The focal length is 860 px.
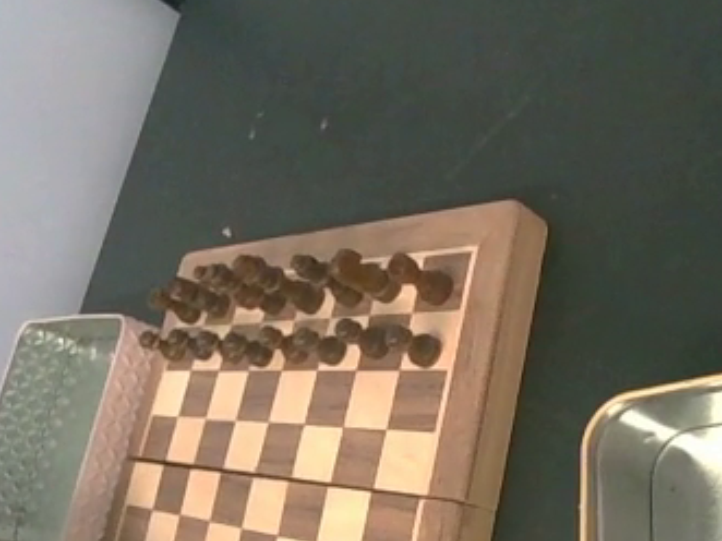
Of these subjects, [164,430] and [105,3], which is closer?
[164,430]

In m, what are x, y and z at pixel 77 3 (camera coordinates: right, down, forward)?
(-0.260, -0.244, 0.850)

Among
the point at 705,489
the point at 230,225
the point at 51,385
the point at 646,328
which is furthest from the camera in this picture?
the point at 51,385

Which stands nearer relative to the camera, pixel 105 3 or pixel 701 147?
pixel 701 147

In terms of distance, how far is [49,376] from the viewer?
713 millimetres

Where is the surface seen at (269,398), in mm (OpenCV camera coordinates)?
(-50, 71, 475)

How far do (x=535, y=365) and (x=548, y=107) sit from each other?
0.140m

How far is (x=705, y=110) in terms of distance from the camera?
0.372 metres

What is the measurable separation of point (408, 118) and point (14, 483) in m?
0.430

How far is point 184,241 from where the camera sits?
0.672 meters

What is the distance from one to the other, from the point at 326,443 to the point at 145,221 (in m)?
0.366

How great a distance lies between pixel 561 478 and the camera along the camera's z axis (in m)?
0.351

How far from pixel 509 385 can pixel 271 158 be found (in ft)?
0.997

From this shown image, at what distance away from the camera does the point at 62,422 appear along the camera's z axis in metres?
0.706

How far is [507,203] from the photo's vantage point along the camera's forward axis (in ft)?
1.315

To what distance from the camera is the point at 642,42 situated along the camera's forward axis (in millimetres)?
414

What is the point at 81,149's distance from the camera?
2.778 feet

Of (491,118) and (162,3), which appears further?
(162,3)

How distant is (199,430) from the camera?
51.1 centimetres

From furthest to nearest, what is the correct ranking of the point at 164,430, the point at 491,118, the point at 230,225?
the point at 230,225
the point at 164,430
the point at 491,118

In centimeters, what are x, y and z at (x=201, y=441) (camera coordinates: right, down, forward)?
(-9.3, 10.2, 50.7)

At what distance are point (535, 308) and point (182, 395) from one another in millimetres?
247

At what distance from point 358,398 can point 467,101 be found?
0.182 meters
